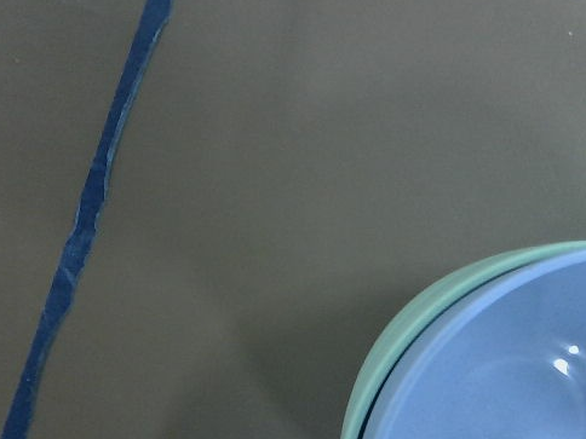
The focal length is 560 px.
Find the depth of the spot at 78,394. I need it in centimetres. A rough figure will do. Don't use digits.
Twenty-two centimetres.
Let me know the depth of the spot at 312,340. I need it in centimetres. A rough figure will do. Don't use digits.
Twenty-two centimetres.
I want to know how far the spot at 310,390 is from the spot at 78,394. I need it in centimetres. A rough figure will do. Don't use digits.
Nine centimetres.
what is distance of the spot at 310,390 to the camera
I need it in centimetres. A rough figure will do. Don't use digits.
Twenty-three centimetres.
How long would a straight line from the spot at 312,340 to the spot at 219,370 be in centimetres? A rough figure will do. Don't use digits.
Four centimetres.
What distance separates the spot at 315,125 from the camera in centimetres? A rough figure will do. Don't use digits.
Twenty-two centimetres.
